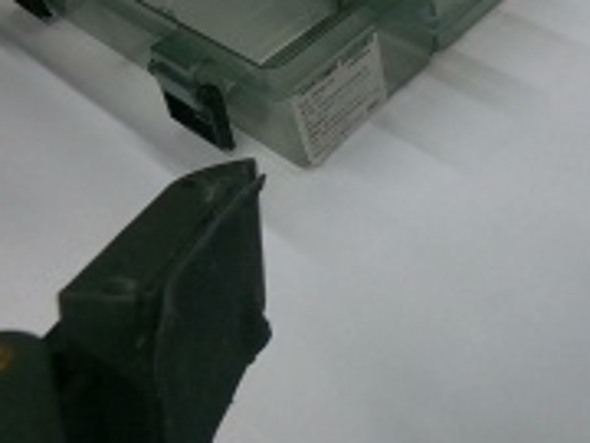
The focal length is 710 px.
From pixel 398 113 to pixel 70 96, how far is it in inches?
4.66

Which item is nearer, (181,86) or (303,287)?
(303,287)

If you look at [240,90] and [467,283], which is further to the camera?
[240,90]

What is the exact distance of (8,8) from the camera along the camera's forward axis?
0.312 meters

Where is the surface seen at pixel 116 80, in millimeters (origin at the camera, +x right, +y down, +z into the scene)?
(-62, -51, 267)

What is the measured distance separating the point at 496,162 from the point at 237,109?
7.9 cm

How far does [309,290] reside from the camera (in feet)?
0.637

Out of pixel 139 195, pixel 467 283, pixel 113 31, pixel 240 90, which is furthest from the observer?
pixel 113 31

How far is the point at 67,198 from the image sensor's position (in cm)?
23.6

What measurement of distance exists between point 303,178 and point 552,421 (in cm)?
10.1

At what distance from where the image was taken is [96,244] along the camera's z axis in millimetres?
222

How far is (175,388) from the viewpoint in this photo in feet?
0.250

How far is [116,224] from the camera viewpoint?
0.225m

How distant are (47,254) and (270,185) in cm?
6.6

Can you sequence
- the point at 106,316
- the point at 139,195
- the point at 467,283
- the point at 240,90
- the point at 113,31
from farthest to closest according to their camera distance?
the point at 113,31 > the point at 139,195 > the point at 240,90 > the point at 467,283 > the point at 106,316

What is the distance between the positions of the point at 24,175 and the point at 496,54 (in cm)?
15.8

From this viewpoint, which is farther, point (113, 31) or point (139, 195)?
point (113, 31)

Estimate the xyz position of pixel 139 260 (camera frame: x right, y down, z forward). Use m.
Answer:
(-0.015, 0.004, 0.077)

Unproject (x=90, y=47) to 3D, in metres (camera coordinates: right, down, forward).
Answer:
(-0.075, -0.066, 0.283)

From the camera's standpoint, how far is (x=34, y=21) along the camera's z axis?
302 mm

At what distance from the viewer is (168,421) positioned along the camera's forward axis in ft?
0.245

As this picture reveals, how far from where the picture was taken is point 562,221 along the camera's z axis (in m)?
0.187

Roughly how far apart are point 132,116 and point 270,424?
124 millimetres
